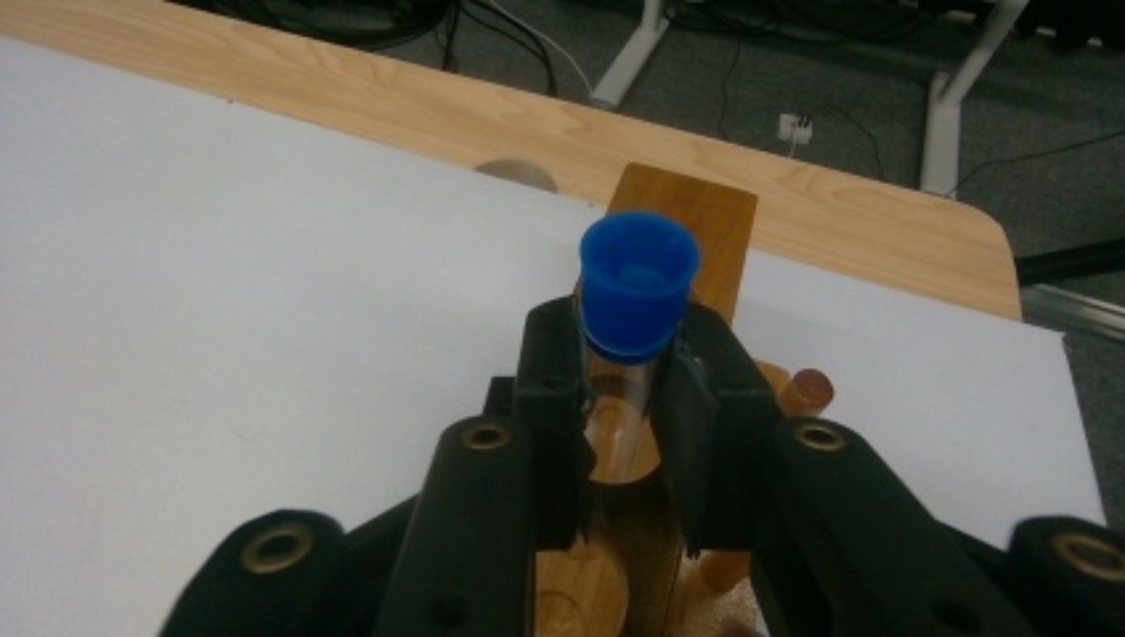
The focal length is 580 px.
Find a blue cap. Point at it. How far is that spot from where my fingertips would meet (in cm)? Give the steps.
Where the fingertips would meet: at (607, 351), depth ~ 11.2 cm
Blue cap: at (638, 248), depth ~ 7.7 cm
Forward = object depth - fingertip depth = 7.7 - 11.2 = -3.5 cm
Right of the fingertips ~ 0.1 cm
Down from the fingertips ~ -1.6 cm
Total distance = sqrt(forward**2 + right**2 + down**2) = sqrt((-3.5)**2 + 0.1**2 + (-1.6)**2) = 3.8 cm
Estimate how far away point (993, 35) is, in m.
1.221
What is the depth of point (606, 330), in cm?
7.9
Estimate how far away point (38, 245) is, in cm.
23.9
